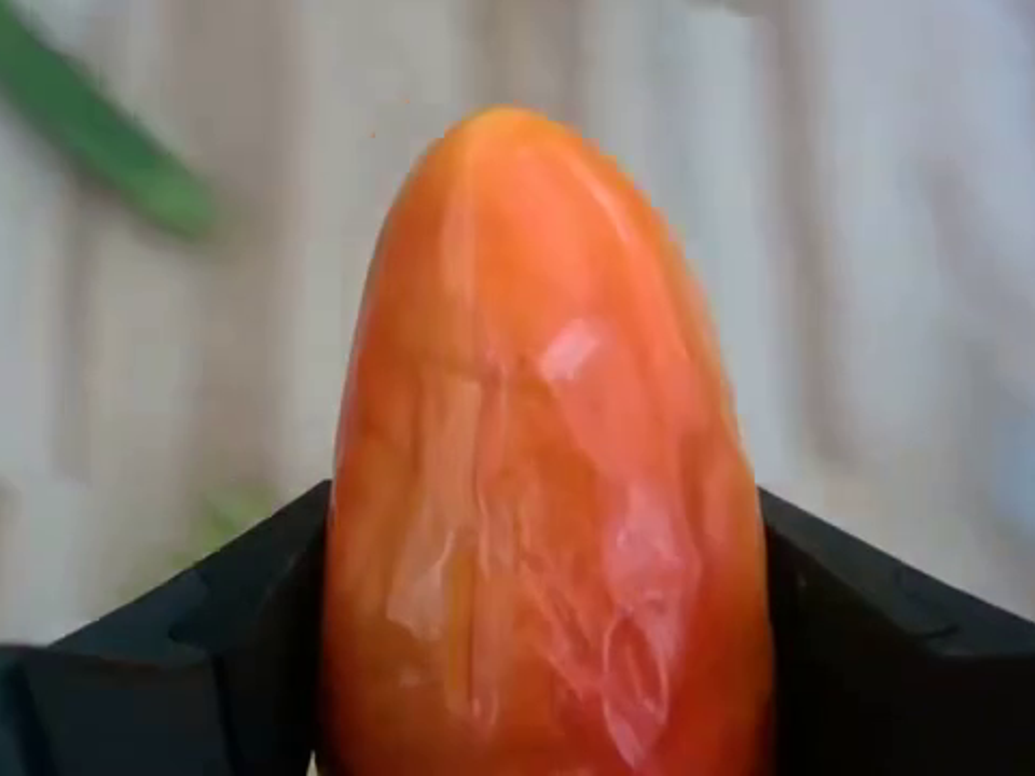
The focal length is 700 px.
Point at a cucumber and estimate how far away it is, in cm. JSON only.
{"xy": [44, 82], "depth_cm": 31.2}
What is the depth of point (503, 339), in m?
0.078
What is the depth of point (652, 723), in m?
0.068
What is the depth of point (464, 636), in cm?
6.9
